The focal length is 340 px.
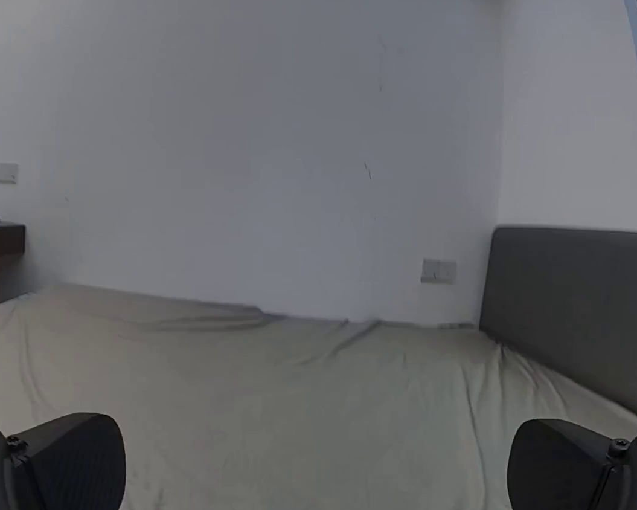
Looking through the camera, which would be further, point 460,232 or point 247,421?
point 460,232

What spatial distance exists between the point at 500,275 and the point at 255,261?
3.544ft

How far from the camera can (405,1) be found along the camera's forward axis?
138.7 centimetres

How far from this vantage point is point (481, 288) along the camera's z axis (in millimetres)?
1554

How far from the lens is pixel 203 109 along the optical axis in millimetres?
1350

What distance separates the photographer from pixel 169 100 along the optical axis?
1328 mm

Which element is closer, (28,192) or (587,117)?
(587,117)

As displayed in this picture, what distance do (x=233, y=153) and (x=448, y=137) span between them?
0.981 metres

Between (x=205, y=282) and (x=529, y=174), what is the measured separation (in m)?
1.495

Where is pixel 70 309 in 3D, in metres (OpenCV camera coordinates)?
(-0.897, 0.199, 1.029)

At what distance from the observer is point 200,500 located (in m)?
0.394

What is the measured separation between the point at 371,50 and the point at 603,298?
1380 millimetres

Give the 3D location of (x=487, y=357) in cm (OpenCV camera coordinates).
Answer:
(62.0, 37.9, 113.4)

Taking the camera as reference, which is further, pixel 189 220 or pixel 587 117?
pixel 189 220

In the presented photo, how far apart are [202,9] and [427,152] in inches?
49.62

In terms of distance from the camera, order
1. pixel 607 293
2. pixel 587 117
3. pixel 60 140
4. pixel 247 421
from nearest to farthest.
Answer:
pixel 247 421, pixel 607 293, pixel 587 117, pixel 60 140

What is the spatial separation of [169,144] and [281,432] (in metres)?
1.242

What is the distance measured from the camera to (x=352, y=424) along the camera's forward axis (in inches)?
26.26

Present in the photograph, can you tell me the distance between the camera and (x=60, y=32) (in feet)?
3.944

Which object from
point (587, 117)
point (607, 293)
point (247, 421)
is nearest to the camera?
point (247, 421)

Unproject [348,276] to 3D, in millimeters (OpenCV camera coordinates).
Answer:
(131, 93, 1484)

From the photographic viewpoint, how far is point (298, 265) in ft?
4.786

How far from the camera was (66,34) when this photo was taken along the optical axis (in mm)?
1211
